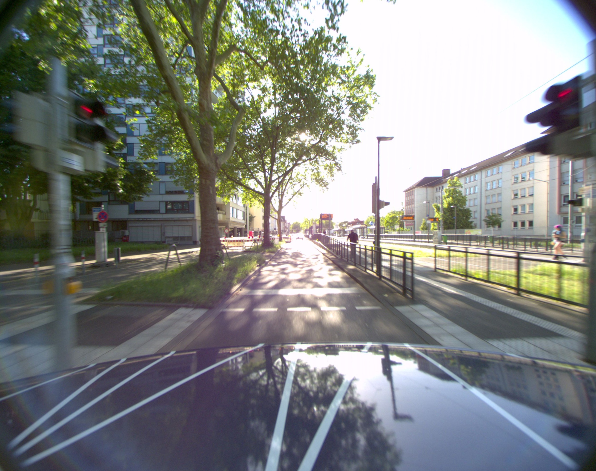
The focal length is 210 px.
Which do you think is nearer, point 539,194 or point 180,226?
point 180,226

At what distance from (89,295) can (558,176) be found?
2108 inches

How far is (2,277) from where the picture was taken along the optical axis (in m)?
8.32

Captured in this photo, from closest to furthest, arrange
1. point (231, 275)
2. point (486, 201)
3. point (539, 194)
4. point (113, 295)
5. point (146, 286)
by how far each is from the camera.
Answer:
point (113, 295)
point (146, 286)
point (231, 275)
point (539, 194)
point (486, 201)

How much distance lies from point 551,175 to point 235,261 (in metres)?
49.7

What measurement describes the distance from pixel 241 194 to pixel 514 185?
5618 cm

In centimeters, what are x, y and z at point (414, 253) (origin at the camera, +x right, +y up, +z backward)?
(783, -108, -1428)

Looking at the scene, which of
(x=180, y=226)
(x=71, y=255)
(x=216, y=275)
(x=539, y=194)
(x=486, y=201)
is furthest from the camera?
(x=486, y=201)

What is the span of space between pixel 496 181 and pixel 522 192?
6.47 m

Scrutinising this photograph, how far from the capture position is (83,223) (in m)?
30.1

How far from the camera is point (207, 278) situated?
21.1ft

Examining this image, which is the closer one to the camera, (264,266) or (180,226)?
(264,266)

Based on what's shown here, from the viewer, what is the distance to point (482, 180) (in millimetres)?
52003

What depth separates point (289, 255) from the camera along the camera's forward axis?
16.4 m

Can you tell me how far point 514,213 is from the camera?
44.5 metres

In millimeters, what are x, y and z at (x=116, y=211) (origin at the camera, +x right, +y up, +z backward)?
(-26038, 3699, -29870)

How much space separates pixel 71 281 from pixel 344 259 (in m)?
11.5

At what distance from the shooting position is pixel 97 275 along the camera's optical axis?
9.03 metres

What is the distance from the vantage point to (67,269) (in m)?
10.3

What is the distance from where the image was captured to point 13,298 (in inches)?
229

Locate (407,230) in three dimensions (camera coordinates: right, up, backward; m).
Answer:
(35.46, 2.31, -68.80)

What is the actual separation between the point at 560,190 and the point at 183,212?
56401mm

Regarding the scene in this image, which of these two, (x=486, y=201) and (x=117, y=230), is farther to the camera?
(x=486, y=201)
